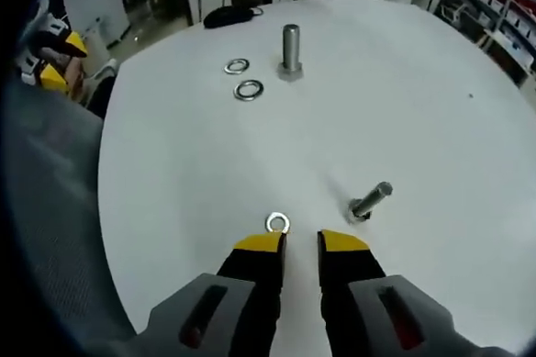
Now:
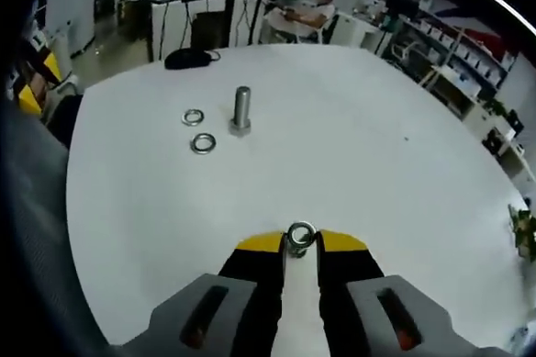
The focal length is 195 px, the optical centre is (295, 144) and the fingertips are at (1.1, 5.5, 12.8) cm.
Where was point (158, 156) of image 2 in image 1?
[198, 108]
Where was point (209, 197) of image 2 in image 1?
[255, 147]
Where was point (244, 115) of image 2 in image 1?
[295, 56]
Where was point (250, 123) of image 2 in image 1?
[301, 67]
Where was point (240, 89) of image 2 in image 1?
[288, 27]
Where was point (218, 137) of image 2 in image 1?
[265, 82]
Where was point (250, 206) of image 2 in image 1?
[303, 157]
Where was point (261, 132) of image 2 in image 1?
[311, 80]
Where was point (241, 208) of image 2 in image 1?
[293, 159]
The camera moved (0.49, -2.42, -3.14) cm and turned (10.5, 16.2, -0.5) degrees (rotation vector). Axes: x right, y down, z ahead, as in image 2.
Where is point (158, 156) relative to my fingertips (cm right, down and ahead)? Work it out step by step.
Same point in image 1: (198, 108)
Lens distortion: too large to triangulate
Depth by eye: about 20.3 cm
Right of the camera: about -17.5 cm
Down from the camera: about 1.5 cm
From the fingertips = (right, down, depth) - fingertips = (-17.5, 1.5, 20.3) - (1.1, 5.5, 12.8) = (-18.6, -4.0, 7.5) cm
Is that point where the fingertips would close? no
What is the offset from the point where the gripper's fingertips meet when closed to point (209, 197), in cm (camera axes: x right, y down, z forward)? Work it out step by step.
Same point in image 1: (255, 147)
Lens distortion: too large to triangulate
Depth by eye: about 19.0 cm
Right of the camera: about -9.2 cm
Down from the camera: about 5.7 cm
From the fingertips = (right, down, depth) - fingertips = (-9.2, 5.7, 19.0) - (1.1, 5.5, 12.8) = (-10.3, 0.2, 6.2) cm
Is that point where the fingertips would close? no
